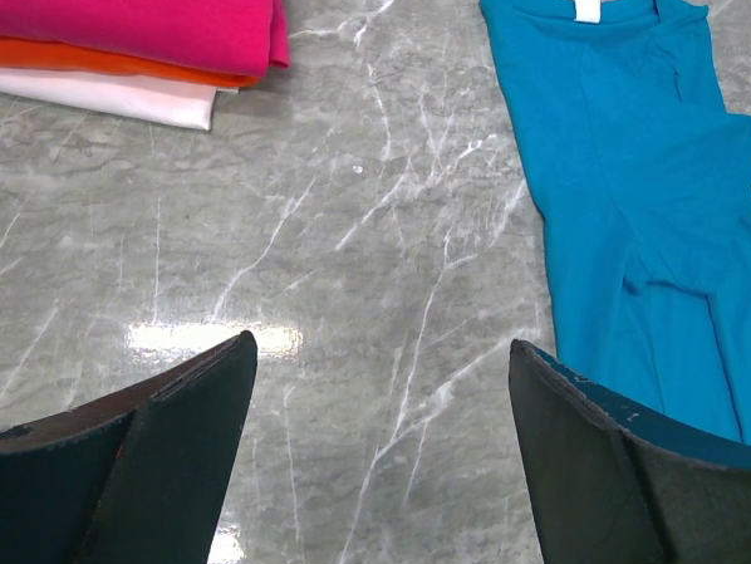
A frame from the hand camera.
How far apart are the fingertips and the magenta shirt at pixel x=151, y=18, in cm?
26.8 cm.
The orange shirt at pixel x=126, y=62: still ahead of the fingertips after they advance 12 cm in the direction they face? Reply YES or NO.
YES.
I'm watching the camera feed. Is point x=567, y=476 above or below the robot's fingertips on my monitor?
Below.
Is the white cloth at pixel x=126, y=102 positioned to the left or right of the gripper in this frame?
Left.
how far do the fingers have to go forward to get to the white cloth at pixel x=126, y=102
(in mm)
230 mm.
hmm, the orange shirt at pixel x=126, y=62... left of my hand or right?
Left.
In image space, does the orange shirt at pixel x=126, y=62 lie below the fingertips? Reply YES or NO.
NO.
